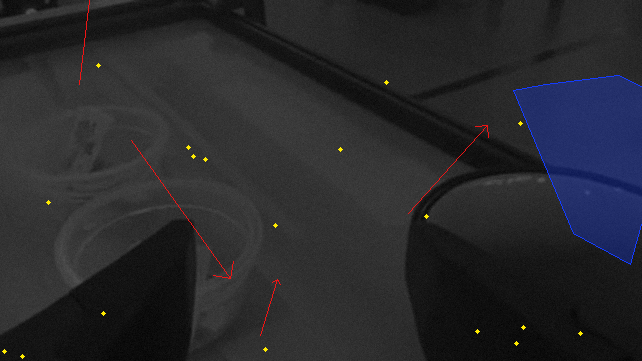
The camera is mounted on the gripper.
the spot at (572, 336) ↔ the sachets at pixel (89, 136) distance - 38.9 cm
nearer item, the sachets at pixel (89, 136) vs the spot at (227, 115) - the sachets at pixel (89, 136)
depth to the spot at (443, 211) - 25.3 cm
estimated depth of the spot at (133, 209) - 32.6 cm
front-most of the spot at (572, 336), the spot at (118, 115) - the spot at (572, 336)
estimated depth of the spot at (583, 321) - 7.2 cm
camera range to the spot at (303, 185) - 43.2 cm
